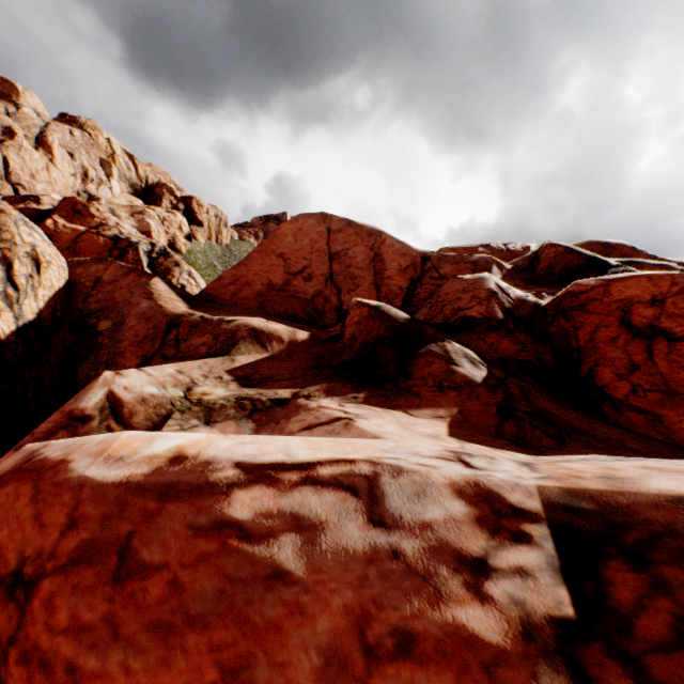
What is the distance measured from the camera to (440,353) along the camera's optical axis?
459 inches

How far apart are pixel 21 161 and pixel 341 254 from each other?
84.1 feet

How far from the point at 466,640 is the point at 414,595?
0.46 m

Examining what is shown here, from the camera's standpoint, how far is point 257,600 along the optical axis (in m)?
2.80

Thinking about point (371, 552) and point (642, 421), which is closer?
point (371, 552)

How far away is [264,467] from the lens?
12.5ft

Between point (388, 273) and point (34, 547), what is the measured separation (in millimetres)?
21772

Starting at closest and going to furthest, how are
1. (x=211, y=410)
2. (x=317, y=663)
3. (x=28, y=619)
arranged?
(x=317, y=663)
(x=28, y=619)
(x=211, y=410)

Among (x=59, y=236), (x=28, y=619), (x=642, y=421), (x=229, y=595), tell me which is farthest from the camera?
(x=59, y=236)

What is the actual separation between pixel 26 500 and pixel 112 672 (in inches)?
71.9

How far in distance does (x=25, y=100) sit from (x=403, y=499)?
1614 inches

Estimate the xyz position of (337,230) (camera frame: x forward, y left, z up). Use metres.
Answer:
(26.92, 0.38, 8.79)

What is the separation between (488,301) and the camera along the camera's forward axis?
15297mm

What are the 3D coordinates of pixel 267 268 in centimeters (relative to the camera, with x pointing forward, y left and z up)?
(2566, 557, 549)

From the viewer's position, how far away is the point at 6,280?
48.4 ft

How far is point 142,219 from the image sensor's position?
38062 mm

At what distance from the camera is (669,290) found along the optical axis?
10969mm

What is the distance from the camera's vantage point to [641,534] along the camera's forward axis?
131 inches

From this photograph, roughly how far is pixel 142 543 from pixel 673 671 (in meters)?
4.25

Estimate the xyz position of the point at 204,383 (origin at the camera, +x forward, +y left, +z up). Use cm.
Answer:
(1047, 420, -126)

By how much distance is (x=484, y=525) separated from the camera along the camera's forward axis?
3568mm

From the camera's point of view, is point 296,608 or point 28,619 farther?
point 28,619

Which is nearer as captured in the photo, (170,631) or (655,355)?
(170,631)
